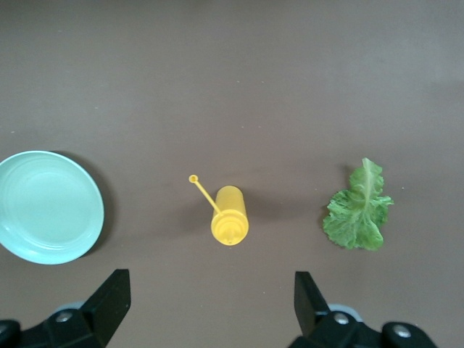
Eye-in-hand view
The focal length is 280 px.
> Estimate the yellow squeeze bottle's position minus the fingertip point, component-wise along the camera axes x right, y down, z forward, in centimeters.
(0.5, -0.1, 18.0)
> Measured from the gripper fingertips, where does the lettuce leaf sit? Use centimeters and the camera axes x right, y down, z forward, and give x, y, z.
(22.3, -0.1, 31.3)
